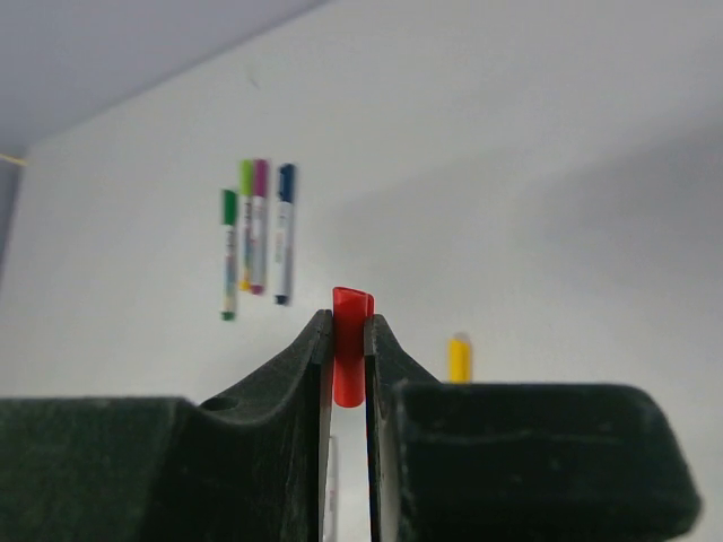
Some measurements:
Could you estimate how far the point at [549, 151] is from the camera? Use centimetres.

33.3 centimeters

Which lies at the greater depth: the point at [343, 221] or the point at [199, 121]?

The point at [199, 121]

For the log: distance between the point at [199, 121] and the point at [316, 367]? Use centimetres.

51.3 centimeters

